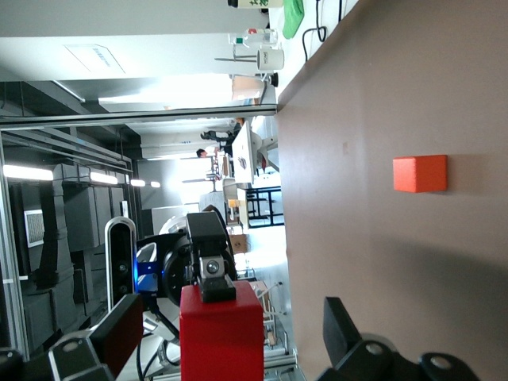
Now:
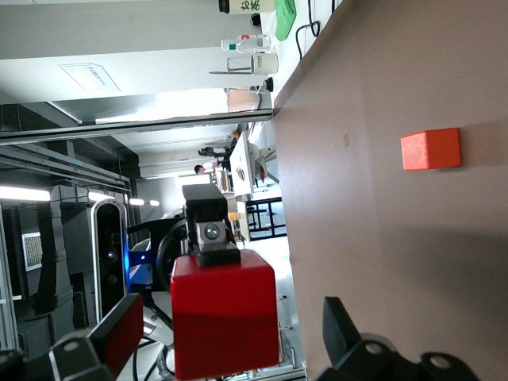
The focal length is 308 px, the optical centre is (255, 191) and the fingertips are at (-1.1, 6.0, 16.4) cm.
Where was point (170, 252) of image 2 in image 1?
[174, 268]
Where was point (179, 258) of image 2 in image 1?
[185, 288]
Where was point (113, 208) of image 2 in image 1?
[125, 227]
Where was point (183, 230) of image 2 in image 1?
[187, 250]
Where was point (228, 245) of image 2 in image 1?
[226, 280]
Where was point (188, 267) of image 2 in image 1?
[193, 300]
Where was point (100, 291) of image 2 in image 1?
[112, 299]
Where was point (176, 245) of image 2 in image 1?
[180, 263]
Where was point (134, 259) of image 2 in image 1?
[141, 270]
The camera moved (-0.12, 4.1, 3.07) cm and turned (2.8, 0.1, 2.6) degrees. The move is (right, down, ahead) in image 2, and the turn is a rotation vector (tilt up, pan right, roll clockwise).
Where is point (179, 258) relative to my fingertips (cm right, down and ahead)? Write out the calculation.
Match in image 1: (185, 288)
Lens distortion: small
Without the rotation = (185, 288) rotated by (-2.8, -0.1, -2.6) degrees = (188, 308)
Disparity in y = 308 - 258 = 50 px
Pixels from centre = 308 - 191 = 117 px
Depth = (focal length × move down - pixels from centre × move ahead) / disparity = (308 × 4.1 - 117 × 3.07) / 50 = (1262.8 - 359.19) / 50 = 903.61 / 50 = 18.1 cm
Right of the camera = (x - centre x) × depth / focal length = (179 - 255) × 18.1 / 308 = -4.5 cm
Down from the camera = (y - centre y) × depth / focal length = (258 - 191) × 18.1 / 308 = 3.9 cm
Offset = (right, down, depth) - fingertips = (-4.5, 3.9, 18.1) - (-1.1, 6.0, 16.4) = (-3.4, -2.1, 1.7) cm
Would closing now pinch that exact spot? no
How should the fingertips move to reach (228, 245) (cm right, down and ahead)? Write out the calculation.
Match in image 1: (226, 280)
Lens distortion: small
Without the rotation = (226, 280) rotated by (-2.8, -0.1, -2.6) degrees = (229, 298)
Disparity in y = 298 - 245 = 53 px
Pixels from centre = 298 - 191 = 107 px
Depth = (focal length × move down - pixels from centre × move ahead) / disparity = (308 × 4.1 - 107 × 3.07) / 53 = (1262.8 - 328.49) / 53 = 934.31 / 53 = 17.6 cm
Right of the camera = (x - centre x) × depth / focal length = (228 - 255) × 17.6 / 308 = -1.5 cm
Down from the camera = (y - centre y) × depth / focal length = (245 - 191) × 17.6 / 308 = 3.1 cm
Offset = (right, down, depth) - fingertips = (-1.5, 3.1, 17.6) - (-1.1, 6.0, 16.4) = (-0.4, -2.9, 1.2) cm
Would closing now pinch that exact spot? no
